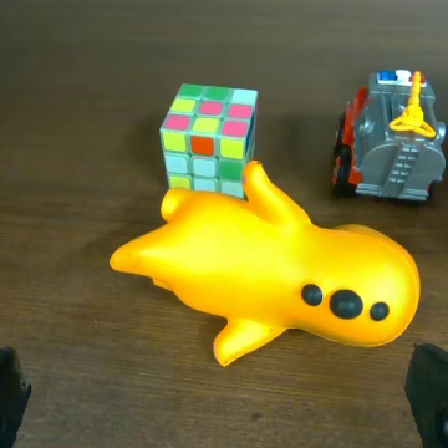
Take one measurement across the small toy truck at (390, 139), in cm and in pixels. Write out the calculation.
Actual size ≈ 8.6 cm
Endpoints: (386, 197), (396, 69)
Size in the image = √((396 − 386)² + (197 − 69)²) = 128 px
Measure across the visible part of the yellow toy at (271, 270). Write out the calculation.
Actual size ≈ 12.0 cm
Endpoints: (178, 189), (355, 344)
Size in the image = √((355 − 178)² + (344 − 189)²) = 235 px
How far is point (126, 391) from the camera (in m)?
0.206
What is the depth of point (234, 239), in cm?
19.2
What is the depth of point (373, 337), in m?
0.179
